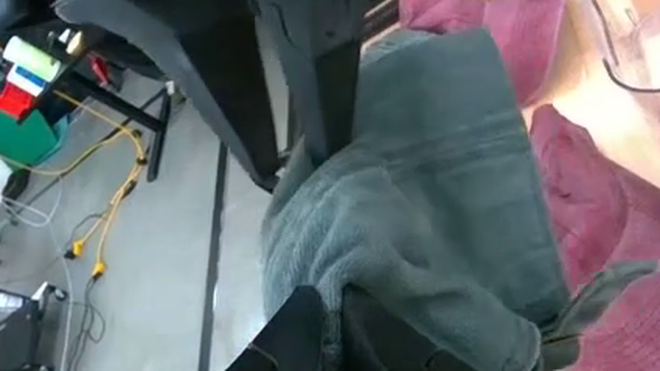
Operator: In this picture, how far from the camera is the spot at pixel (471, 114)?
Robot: 0.15 m
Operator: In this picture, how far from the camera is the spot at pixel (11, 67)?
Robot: 2.19 m
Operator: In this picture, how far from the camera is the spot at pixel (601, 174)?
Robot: 0.37 m
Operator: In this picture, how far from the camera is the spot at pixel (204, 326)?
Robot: 2.03 m
